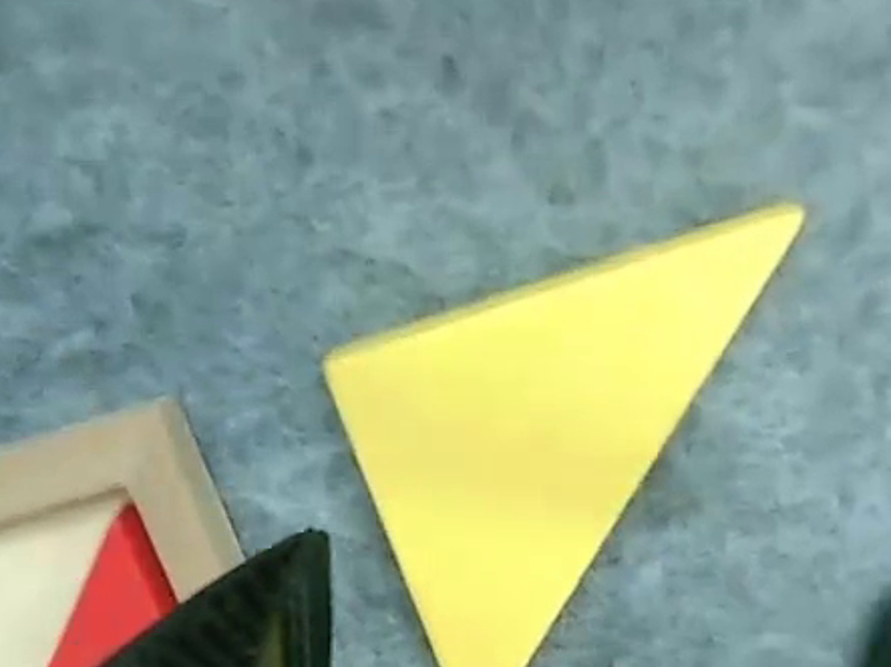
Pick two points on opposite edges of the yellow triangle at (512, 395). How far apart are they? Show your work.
Physical size: about 4.2 cm
Edges: (404, 327), (645, 478)
Apparent size = sqrt((645 - 404)^2 + (478 - 327)^2) = 284 px
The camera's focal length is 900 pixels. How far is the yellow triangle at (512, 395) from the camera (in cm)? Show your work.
Depth = focal length * physical size / apparent size = 900 * 4.2 / 284 = 13.3 cm
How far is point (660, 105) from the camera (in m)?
0.125
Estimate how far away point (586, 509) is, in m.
0.135
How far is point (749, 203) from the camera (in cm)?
12.8
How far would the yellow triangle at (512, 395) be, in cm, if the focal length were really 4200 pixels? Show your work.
Depth = focal length * physical size / apparent size = 4200 * 4.2 / 284 = 62.1 cm
